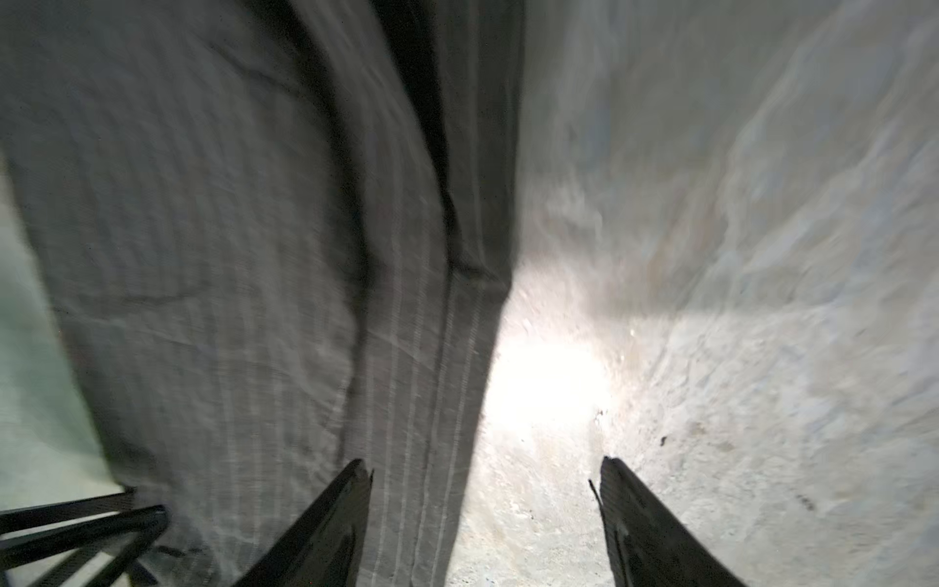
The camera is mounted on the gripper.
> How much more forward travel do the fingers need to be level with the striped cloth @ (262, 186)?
Looks like 75 mm.
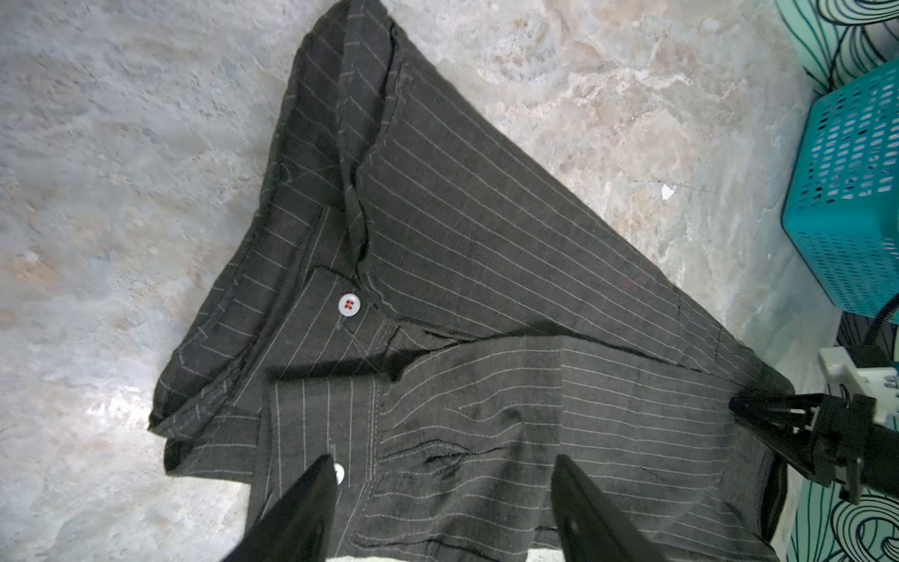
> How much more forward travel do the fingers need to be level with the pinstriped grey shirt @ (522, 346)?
Looks like 122 mm.
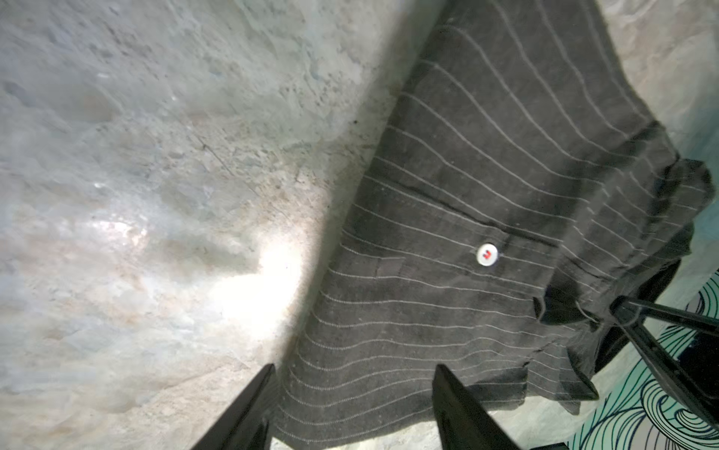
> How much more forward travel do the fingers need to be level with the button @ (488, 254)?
Looks like 50 mm.
